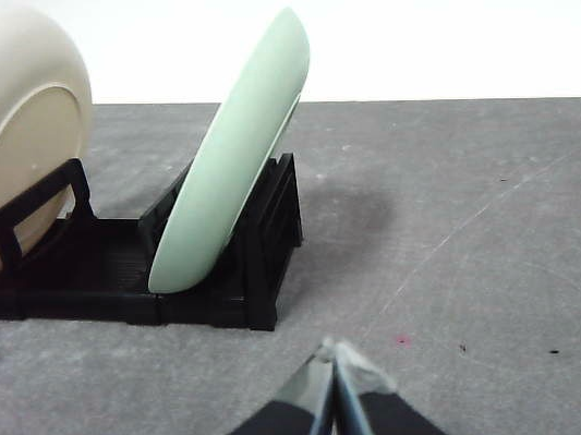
Q: What's your best estimate of how long the sage-green plate @ (245, 130) is? (in inches)
A: 6.8 inches, roughly.
Q: What depth does the camera see the sage-green plate @ (245, 130) at? (in inches)
A: Approximately 9.3 inches.
